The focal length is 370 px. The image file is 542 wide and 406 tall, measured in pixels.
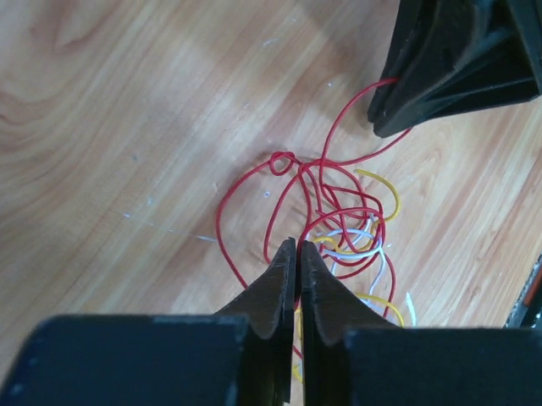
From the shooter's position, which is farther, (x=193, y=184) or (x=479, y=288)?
(x=479, y=288)

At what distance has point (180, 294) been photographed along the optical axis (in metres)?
0.18

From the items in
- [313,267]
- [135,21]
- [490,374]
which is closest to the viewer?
[490,374]

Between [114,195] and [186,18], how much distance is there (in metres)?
0.08

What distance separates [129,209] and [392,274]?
16.3 centimetres

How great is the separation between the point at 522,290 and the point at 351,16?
0.27 metres

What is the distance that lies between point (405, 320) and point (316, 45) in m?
0.19

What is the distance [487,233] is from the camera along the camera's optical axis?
10.68 inches

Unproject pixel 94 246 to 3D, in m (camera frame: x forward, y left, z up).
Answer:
(0.161, 0.074, -0.019)

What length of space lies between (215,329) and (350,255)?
185 mm

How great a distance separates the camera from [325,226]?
20.8 centimetres

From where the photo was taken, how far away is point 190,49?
16.7 centimetres

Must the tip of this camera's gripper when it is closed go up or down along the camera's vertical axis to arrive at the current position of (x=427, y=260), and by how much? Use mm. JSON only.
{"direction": "down", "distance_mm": 22}

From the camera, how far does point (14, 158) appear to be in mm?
147

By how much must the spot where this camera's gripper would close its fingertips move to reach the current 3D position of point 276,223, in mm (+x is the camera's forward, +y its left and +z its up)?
(46, 8, 8)

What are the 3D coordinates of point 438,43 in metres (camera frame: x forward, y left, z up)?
(0.131, -0.062, 0.059)

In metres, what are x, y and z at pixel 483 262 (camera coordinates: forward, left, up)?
(0.273, -0.168, -0.047)

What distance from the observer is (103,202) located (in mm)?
161

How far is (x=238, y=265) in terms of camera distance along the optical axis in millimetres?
189

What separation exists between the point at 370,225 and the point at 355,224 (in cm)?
1.2

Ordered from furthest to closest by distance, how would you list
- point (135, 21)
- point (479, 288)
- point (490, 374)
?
1. point (479, 288)
2. point (135, 21)
3. point (490, 374)

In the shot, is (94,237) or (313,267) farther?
(94,237)

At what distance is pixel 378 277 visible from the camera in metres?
0.23

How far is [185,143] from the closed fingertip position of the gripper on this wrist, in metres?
0.07

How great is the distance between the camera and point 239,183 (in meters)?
0.18

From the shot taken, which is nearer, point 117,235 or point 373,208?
point 117,235

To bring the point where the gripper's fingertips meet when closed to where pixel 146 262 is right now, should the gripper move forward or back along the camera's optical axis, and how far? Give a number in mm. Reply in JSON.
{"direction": "forward", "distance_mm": 22}
